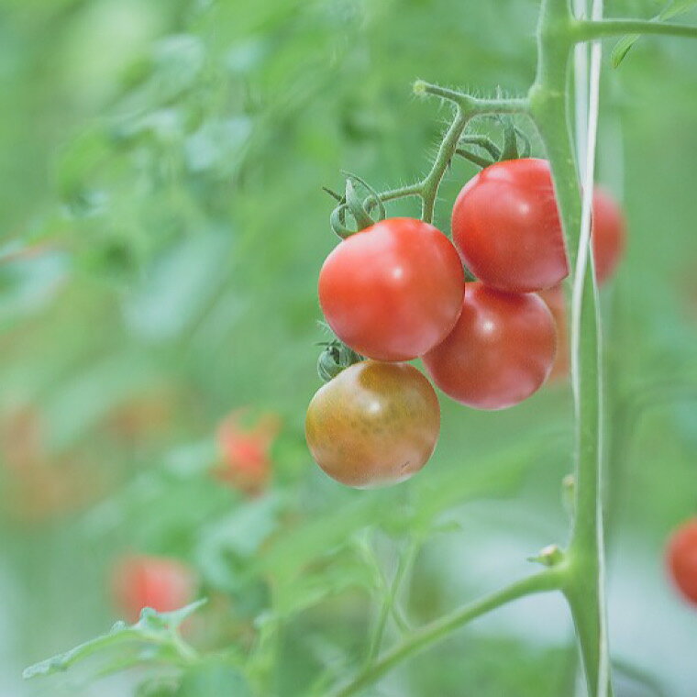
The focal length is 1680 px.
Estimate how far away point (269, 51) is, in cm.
46.8
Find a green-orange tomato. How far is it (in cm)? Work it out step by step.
Location: (373, 424)
Endpoints: (312, 454), (435, 394)
Apparent span = √((435 - 312)² + (454 - 394)²) = 137 px
Actual span ≈ 2.6 cm
Distance = focal length · actual span / apparent span = 1680 · 2.6 / 137 = 31.9 cm
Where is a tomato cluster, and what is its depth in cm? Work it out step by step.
Location: (446, 317)
Endpoints: (316, 460), (597, 191)
Apparent span = √((597 - 316)² + (460 - 191)²) = 389 px
Actual span ≈ 7.5 cm
Distance = focal length · actual span / apparent span = 1680 · 7.5 / 389 = 32.4 cm
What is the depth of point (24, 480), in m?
0.898
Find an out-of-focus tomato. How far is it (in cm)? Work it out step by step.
Location: (607, 234)
Endpoints: (606, 191), (607, 280)
Apparent span = √((607 - 606)² + (280 - 191)²) = 89 px
Actual span ≈ 2.2 cm
Distance = focal length · actual span / apparent span = 1680 · 2.2 / 89 = 41.5 cm
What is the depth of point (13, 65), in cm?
79.8
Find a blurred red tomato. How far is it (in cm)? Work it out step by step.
Location: (150, 584)
Endpoints: (111, 586), (195, 582)
Apparent span = √((195 - 111)² + (586 - 582)²) = 84 px
Actual span ≈ 3.3 cm
Distance = focal length · actual span / apparent span = 1680 · 3.3 / 84 = 66.0 cm
